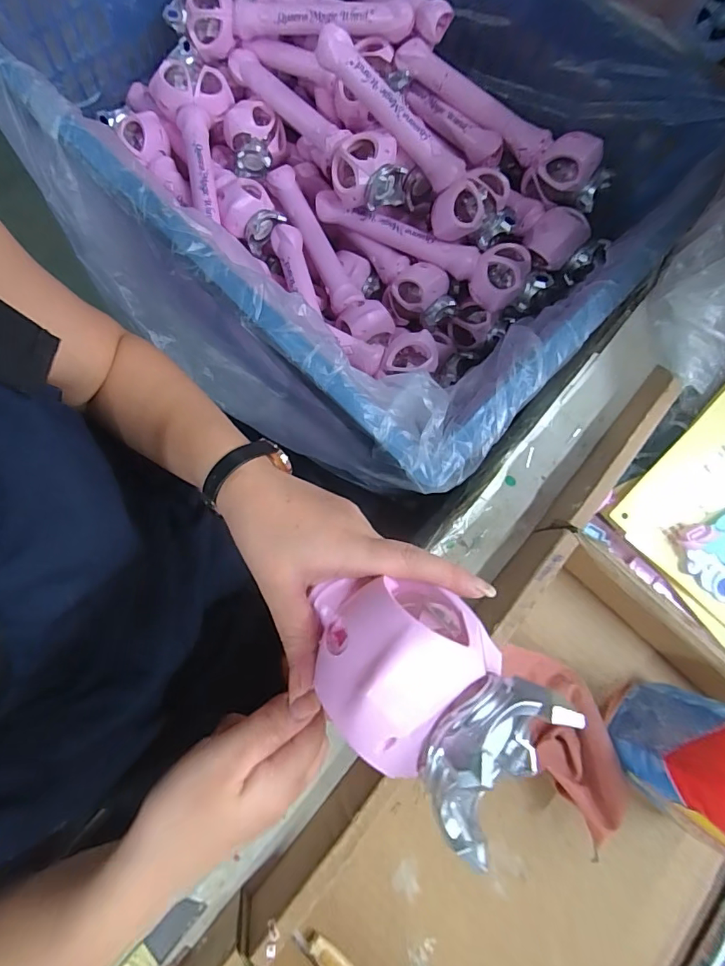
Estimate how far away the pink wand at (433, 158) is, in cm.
65.3
